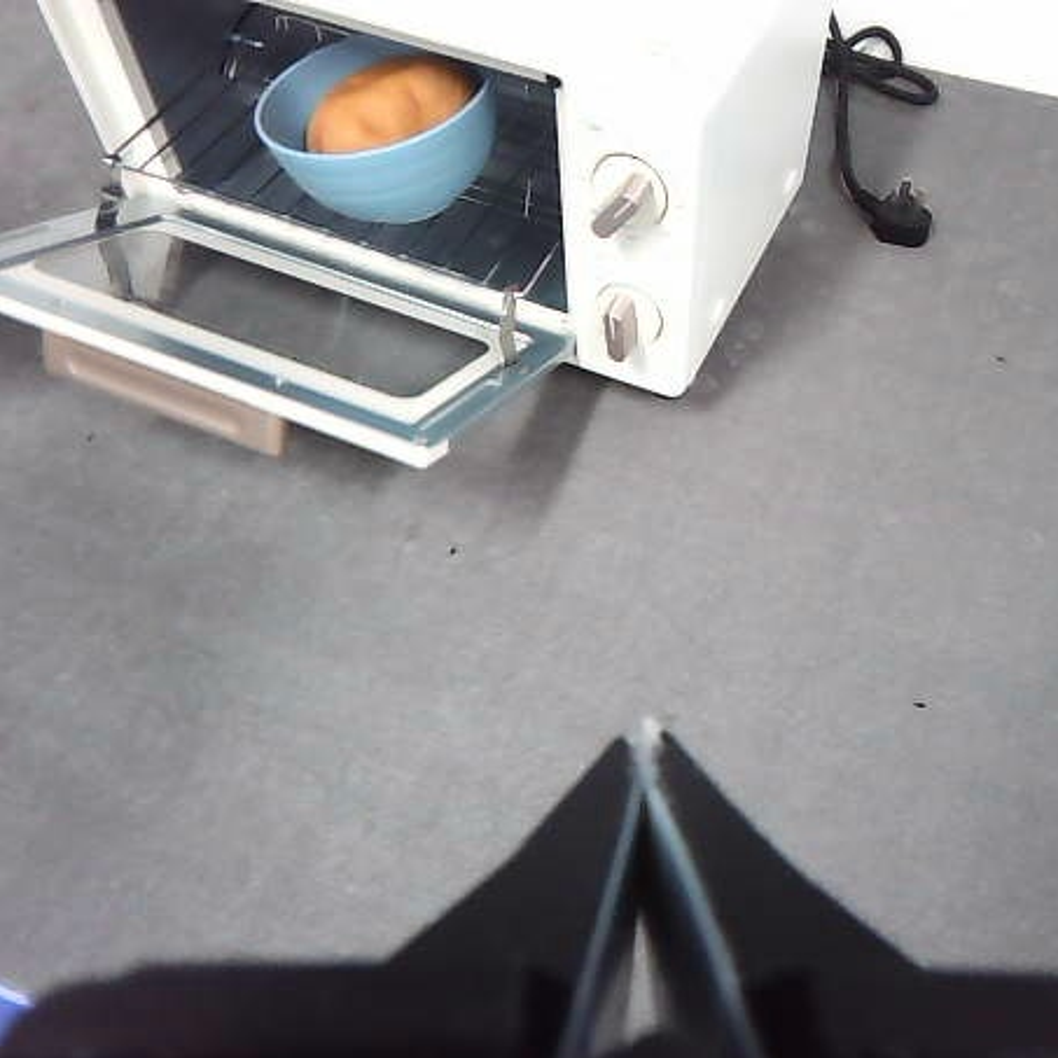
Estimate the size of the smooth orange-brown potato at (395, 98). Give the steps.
Physical size ≈ 8.4 cm
Edges: (307, 135), (463, 70)
Apparent size = sqrt((463 - 307)^2 + (135 - 70)^2) = 169 px
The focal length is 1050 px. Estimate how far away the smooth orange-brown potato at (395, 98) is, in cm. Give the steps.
Depth = focal length * physical size / apparent size = 1050 * 8.4 / 169 = 52.2 cm
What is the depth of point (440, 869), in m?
0.455
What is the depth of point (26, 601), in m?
0.520
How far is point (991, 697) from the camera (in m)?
0.510
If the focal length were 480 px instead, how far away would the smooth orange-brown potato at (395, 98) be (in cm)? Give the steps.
Depth = focal length * physical size / apparent size = 480 * 8.4 / 169 = 23.9 cm
